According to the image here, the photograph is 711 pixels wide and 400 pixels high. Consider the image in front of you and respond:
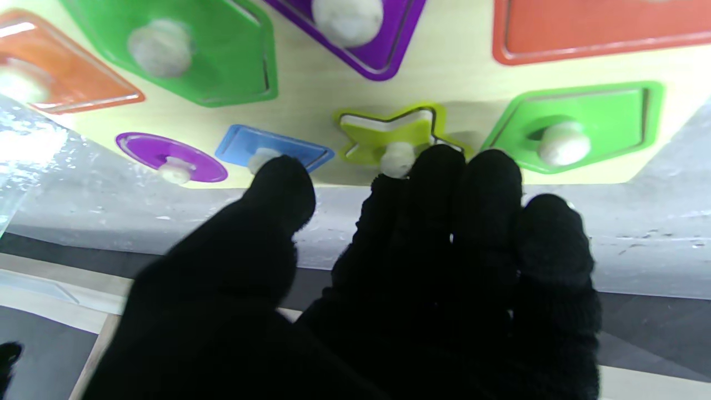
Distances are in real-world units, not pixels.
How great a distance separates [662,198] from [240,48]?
0.612 feet

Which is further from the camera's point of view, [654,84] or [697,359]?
[697,359]

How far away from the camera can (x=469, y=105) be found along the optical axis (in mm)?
92

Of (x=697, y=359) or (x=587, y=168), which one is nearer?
(x=587, y=168)

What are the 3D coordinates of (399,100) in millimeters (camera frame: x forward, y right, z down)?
(94, 13, -30)

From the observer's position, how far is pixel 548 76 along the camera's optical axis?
0.08 metres

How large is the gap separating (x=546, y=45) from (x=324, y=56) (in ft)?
0.18

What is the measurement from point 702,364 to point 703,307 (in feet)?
0.19

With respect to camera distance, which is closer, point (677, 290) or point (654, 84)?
point (654, 84)

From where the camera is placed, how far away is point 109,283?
1.778 feet

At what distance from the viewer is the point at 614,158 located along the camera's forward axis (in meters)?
0.10

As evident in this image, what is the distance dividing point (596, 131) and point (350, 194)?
0.13m

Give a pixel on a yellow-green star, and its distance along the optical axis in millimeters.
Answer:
(389, 133), 109 millimeters

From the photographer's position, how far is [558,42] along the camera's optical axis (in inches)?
2.74

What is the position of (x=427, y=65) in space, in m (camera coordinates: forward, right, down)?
(0.081, 0.018, -0.035)

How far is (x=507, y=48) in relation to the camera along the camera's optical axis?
0.238 ft

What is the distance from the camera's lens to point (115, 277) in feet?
1.79

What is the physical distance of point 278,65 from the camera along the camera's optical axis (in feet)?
0.29

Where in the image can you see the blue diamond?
[288, 149]
